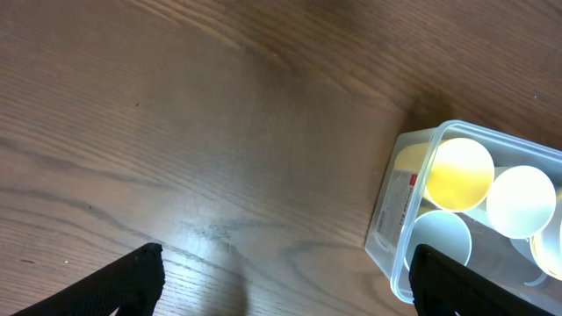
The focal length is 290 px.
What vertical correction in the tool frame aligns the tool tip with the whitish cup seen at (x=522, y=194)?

Down 92 mm

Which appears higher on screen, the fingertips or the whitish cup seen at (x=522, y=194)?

The whitish cup seen at (x=522, y=194)

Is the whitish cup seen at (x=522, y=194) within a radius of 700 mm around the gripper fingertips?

Yes

